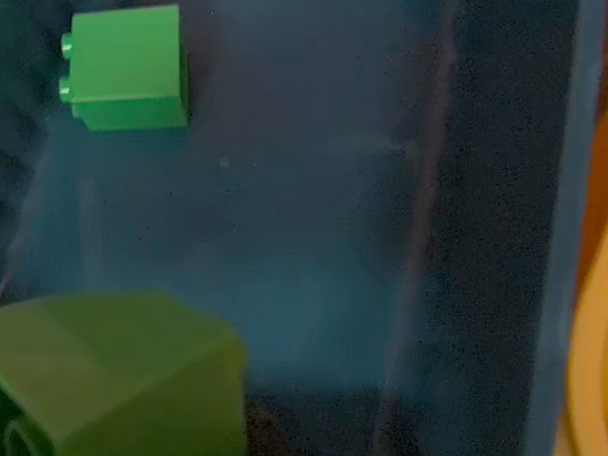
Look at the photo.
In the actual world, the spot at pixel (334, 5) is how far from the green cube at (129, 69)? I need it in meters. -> About 0.085 meters
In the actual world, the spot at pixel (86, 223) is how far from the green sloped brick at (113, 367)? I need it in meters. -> About 0.140 meters
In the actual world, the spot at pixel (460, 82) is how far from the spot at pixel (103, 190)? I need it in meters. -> About 0.129 meters
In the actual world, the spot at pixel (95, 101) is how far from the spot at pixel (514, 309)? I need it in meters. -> About 0.126 meters
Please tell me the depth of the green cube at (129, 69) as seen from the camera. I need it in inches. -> About 7.2 inches
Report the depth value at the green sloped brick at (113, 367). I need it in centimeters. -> About 7.5 centimeters
